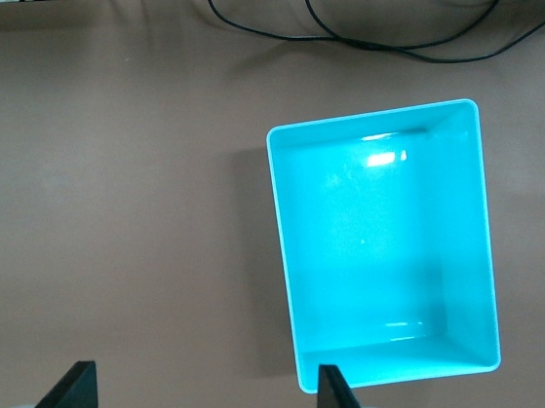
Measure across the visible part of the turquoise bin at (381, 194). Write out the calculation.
Actual size: about 25.3 cm
Opposite edges: (283, 260), (488, 233)
Size in the image = sqrt((488 - 283)^2 + (260 - 233)^2) = 207 px
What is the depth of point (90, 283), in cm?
55.7
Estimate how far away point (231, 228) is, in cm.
54.5
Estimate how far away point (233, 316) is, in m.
0.553
